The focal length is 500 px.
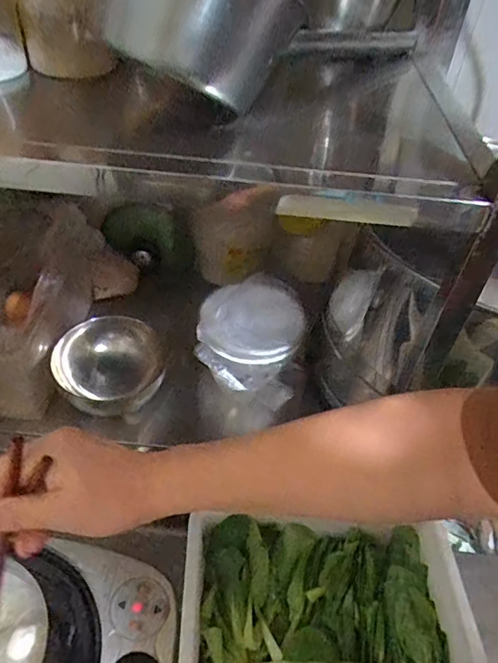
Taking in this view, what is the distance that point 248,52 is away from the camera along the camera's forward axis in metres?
0.377

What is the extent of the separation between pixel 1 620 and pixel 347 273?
1.968ft

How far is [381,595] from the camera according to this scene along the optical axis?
57.6 centimetres

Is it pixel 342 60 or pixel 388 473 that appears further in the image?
pixel 342 60

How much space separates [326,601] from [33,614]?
1.033 ft

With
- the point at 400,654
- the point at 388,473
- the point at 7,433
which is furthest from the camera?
the point at 7,433

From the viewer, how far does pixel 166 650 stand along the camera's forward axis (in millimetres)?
531

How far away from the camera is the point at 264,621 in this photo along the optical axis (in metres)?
0.546

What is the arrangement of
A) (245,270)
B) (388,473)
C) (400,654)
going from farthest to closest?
1. (245,270)
2. (400,654)
3. (388,473)

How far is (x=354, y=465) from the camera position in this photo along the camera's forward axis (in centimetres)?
35.5

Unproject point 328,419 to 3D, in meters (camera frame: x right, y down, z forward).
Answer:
(0.061, 0.067, 0.381)

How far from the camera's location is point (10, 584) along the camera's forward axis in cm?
52.2

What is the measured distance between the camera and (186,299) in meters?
0.897

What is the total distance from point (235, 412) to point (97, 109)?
42.9cm

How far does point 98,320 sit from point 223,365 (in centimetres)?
18.4

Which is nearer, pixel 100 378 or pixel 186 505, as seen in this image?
pixel 186 505

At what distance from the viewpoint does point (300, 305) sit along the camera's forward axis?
2.380 ft

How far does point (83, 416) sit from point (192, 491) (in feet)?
1.106

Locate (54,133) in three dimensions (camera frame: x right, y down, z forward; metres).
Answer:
(-0.228, -0.232, 0.582)

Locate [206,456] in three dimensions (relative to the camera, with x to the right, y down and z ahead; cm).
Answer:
(-3.3, 9.5, 37.9)

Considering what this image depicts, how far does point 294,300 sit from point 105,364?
285 millimetres

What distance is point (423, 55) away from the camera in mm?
582

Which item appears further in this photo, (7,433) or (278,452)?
(7,433)
